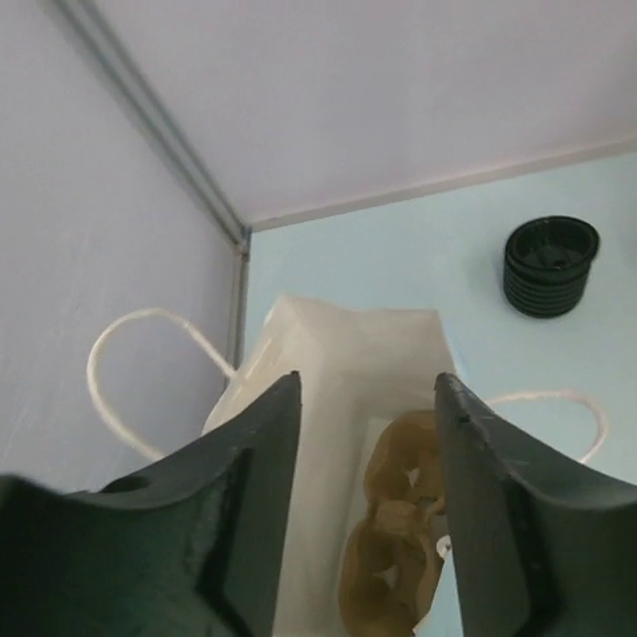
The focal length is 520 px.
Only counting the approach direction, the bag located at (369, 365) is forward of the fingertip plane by 14 cm.
